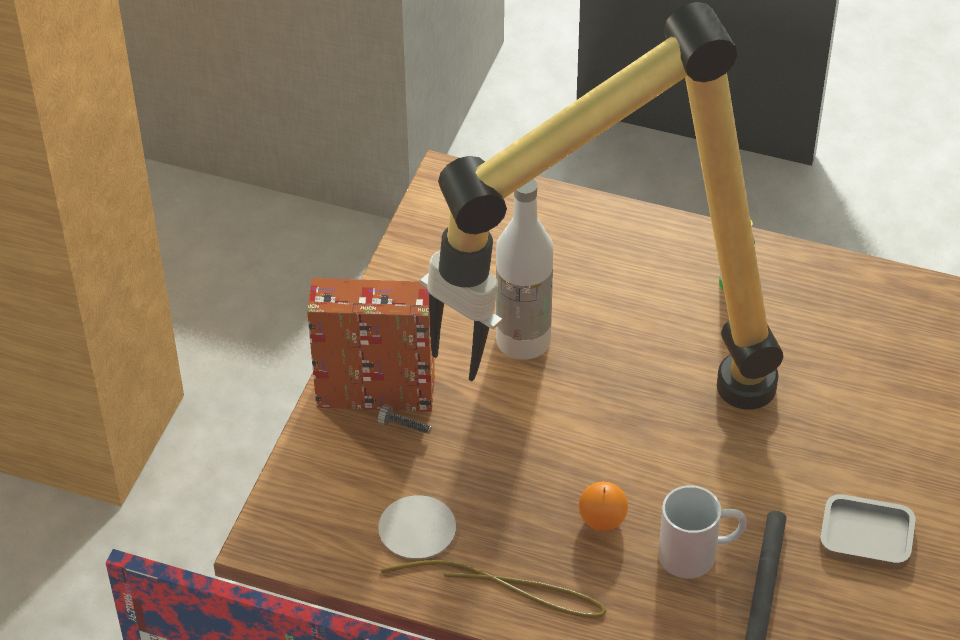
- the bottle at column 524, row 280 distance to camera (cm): 291
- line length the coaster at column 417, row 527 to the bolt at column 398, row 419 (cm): 17
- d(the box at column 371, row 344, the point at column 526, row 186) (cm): 29
